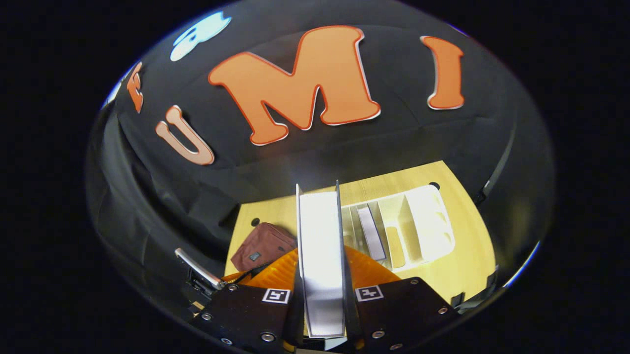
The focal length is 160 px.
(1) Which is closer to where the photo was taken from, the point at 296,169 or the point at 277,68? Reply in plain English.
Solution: The point at 277,68 is closer.
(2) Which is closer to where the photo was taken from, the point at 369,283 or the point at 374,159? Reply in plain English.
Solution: The point at 369,283 is closer.
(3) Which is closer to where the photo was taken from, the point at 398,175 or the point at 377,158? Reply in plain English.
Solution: The point at 377,158 is closer.
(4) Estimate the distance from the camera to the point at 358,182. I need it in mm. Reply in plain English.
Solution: It's 690 mm away.
